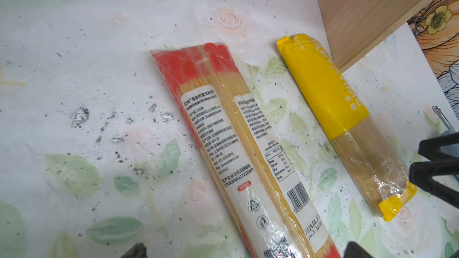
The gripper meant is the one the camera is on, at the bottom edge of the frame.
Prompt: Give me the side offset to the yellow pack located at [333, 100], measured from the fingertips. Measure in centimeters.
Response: The lateral offset of the yellow pack located at [333, 100] from the gripper fingertips is 12.2 centimeters right.

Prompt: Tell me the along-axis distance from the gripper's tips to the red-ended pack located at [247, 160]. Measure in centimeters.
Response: Moving straight along its axis, the tool tip reaches the level of the red-ended pack located at [247, 160] after 9.8 centimeters.

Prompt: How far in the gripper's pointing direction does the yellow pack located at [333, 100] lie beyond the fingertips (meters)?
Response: The gripper's remaining advance to be level with the yellow pack located at [333, 100] is 0.206 meters.

